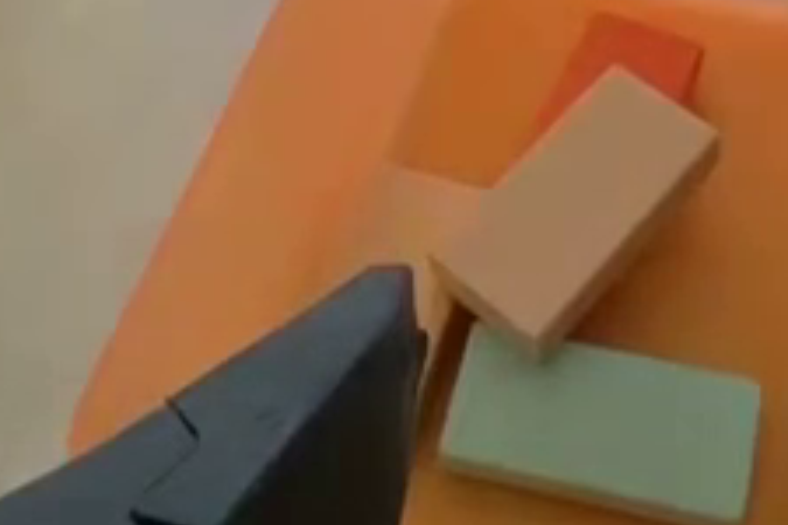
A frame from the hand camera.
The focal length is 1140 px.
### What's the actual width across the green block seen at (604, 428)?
About 2.9 cm.

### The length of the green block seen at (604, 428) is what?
About 5.9 cm.

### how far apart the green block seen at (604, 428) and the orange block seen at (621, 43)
About 9.4 cm.

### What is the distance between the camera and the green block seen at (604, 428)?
About 22.2 cm.

